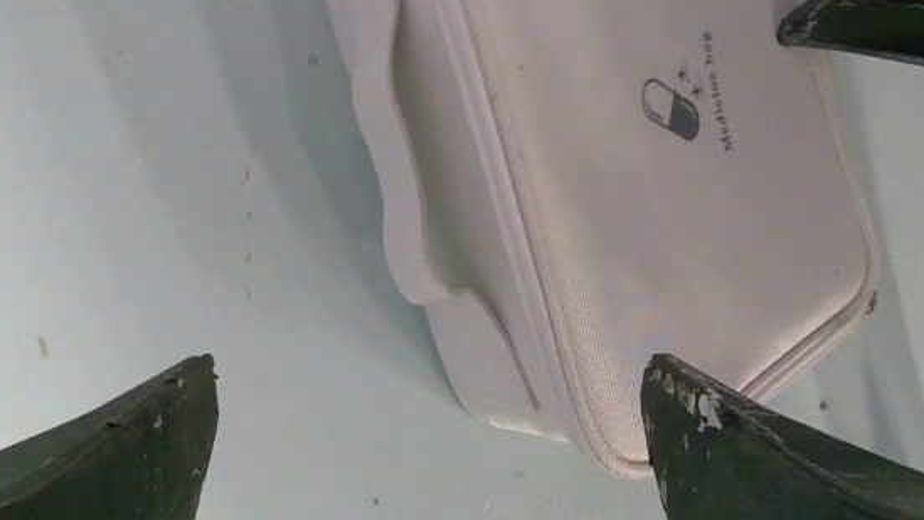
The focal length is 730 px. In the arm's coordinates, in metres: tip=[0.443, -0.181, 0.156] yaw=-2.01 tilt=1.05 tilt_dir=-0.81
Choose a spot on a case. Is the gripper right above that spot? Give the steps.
Case: pixel (625, 211)
Spot straight below the gripper: (223, 355)
Error right in the image ≈ 0.124 m
Error up in the image ≈ 0.053 m
Image right, in the arm's axes = (cos(yaw), sin(yaw)) = (cos(-2.01), sin(-2.01)) = (-0.425, -0.905)
Image up, in the arm's axes = (-sin(yaw), cos(yaw)) = (0.905, -0.425)
Move = error right × image right + error up × image up = 0.124 × (-0.425, -0.905) + 0.053 × (0.905, -0.425) = (-0.005, -0.135) m
Target = tip + move = (0.443, -0.181) + (-0.005, -0.135) = (0.438, -0.316) m
Distance to move = √((-0.005)² + (-0.135)²) = 0.135 m
Lined up (within 0.02 m)? 0.135 ≥ 0.02, so no
